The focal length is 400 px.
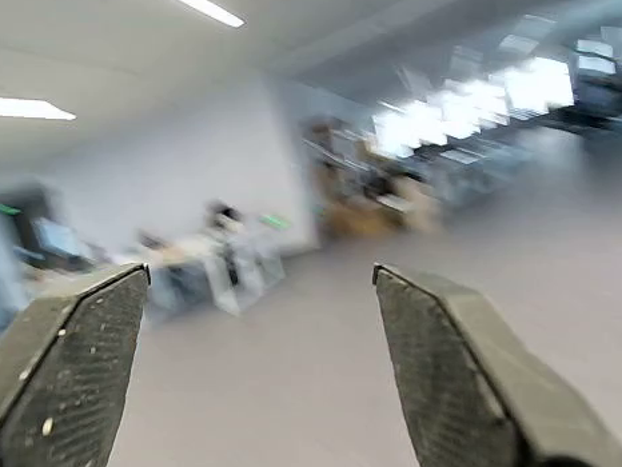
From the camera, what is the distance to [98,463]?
7.0cm

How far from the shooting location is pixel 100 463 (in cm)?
7.1

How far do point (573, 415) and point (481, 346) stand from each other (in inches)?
0.52

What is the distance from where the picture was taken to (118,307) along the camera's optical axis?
0.08 metres

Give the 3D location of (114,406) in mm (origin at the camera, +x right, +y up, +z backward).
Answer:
(-39, -35, -77)

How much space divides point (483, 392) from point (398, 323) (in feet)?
0.10

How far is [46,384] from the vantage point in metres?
0.06

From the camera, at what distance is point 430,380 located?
0.243ft

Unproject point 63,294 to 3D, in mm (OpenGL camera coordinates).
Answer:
(-44, -11, -68)

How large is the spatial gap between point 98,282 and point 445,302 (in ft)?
0.21

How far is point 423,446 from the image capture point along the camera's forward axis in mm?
77

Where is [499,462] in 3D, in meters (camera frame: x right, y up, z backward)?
(0.025, -0.030, -0.056)

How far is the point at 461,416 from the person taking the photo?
2.54 inches

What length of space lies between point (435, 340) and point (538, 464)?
24mm

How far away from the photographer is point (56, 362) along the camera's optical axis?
0.06 m

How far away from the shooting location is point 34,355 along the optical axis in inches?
2.19
